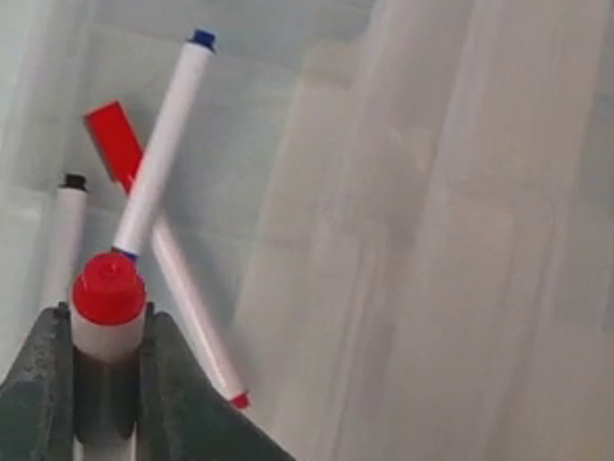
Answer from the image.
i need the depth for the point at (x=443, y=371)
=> 0.178 meters
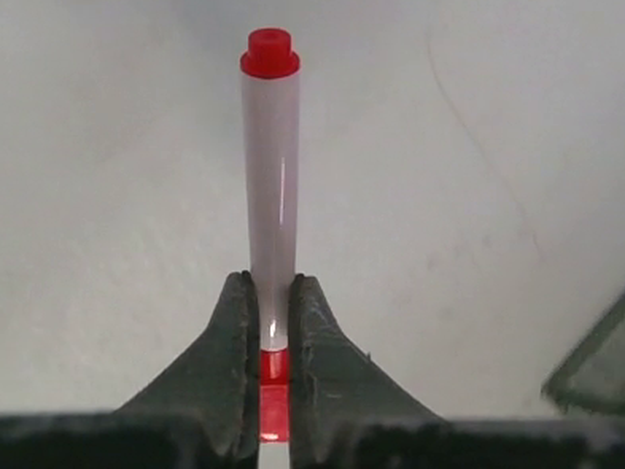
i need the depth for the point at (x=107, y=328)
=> 0.212 meters
